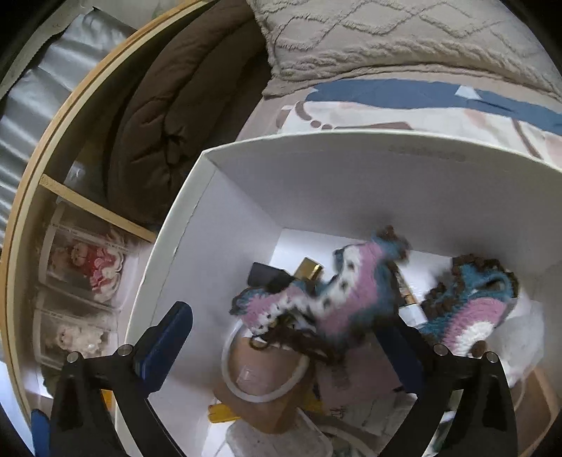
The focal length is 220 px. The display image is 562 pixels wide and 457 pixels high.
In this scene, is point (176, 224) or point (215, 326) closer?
point (176, 224)

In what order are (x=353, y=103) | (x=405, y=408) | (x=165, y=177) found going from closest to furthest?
(x=405, y=408) → (x=353, y=103) → (x=165, y=177)

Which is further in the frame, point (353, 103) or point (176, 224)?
point (353, 103)

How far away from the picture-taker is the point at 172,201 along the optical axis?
275mm

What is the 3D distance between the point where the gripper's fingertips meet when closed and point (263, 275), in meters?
0.054

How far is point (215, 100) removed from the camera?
0.278 metres

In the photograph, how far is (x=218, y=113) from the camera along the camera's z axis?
0.295 metres

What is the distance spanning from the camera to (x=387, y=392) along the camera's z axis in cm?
9.7

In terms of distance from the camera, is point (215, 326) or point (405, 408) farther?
point (215, 326)

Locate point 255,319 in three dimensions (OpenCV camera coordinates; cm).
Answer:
(-1.6, 4.7, 12.4)

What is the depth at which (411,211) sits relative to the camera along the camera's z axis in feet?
0.340

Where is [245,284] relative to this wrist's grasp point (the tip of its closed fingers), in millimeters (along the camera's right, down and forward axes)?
(-34, 1, 54)

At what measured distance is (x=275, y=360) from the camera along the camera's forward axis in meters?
0.137

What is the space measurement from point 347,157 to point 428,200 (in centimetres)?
4.7

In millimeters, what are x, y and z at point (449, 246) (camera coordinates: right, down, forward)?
(112, 3, 115)

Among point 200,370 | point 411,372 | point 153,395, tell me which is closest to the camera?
point 411,372

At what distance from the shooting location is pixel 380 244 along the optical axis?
107 millimetres

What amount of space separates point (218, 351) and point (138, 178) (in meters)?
0.237

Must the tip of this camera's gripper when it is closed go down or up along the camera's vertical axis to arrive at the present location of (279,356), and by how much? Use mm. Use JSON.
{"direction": "down", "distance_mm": 44}

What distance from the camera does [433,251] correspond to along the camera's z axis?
13.2cm

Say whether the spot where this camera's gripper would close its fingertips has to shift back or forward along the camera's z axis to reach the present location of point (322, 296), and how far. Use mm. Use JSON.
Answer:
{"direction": "back", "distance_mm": 21}

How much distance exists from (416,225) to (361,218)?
0.037 metres

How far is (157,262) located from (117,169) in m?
0.243

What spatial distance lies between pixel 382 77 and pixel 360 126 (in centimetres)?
16.6

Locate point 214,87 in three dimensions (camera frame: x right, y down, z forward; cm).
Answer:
(-11.0, -24.5, 27.0)

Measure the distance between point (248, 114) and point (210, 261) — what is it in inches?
13.20

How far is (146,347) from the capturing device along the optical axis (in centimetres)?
6.5
